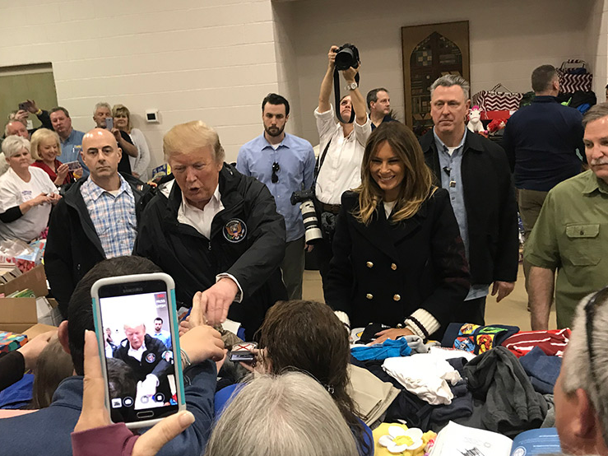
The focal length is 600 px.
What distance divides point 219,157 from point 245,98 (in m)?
4.52

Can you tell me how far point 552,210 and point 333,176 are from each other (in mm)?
1974

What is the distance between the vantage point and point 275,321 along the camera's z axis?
1640 mm

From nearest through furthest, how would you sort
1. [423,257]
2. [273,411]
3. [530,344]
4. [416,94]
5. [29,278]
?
1. [273,411]
2. [530,344]
3. [423,257]
4. [29,278]
5. [416,94]

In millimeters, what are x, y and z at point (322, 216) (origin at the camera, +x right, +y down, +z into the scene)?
(118, -69, 3711)

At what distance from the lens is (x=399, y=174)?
98.2 inches

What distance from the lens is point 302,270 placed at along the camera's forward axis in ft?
15.2

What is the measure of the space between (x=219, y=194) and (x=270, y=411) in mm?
1664

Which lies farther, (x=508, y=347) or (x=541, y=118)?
(x=541, y=118)

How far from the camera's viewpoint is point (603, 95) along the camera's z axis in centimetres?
619

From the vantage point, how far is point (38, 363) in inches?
69.9

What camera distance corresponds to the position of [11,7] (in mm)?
7228

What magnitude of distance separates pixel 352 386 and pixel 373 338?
0.58m

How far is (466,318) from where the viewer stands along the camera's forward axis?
2912mm

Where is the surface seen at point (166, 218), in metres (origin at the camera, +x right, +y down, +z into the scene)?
(-0.56, -0.04, 2.44)

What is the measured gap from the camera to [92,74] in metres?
7.18

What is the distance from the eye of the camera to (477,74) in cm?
719

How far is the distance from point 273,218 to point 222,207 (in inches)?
8.5

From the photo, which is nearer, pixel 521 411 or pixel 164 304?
pixel 164 304

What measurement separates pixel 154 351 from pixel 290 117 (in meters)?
6.16

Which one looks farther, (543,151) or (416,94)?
(416,94)

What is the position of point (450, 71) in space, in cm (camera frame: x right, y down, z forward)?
(178, -191, 722)

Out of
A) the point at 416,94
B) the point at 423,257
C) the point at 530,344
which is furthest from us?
the point at 416,94
